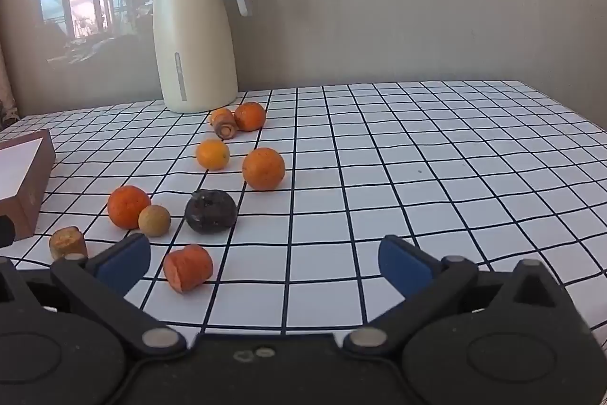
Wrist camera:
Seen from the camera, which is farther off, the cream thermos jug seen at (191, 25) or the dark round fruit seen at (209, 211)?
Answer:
The cream thermos jug is further.
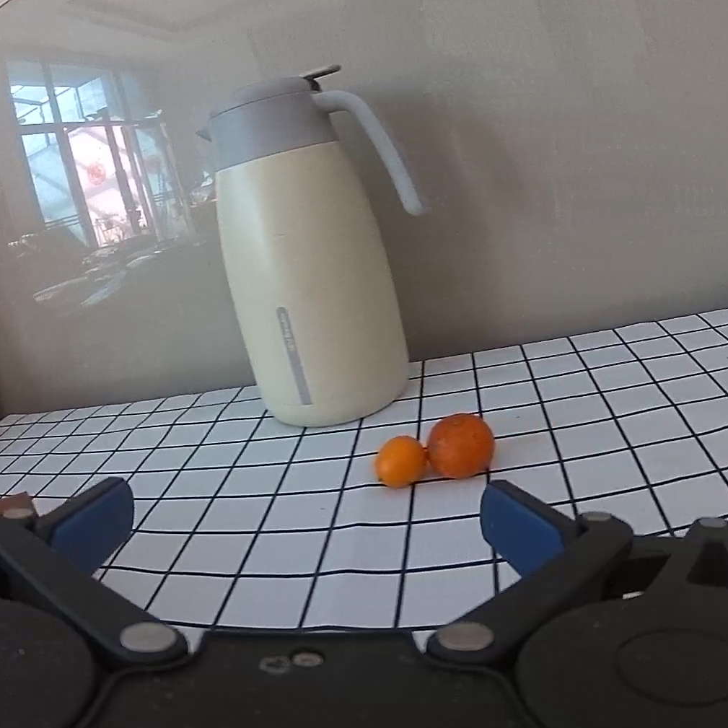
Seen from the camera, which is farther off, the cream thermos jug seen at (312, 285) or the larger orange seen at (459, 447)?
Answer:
The cream thermos jug is further.
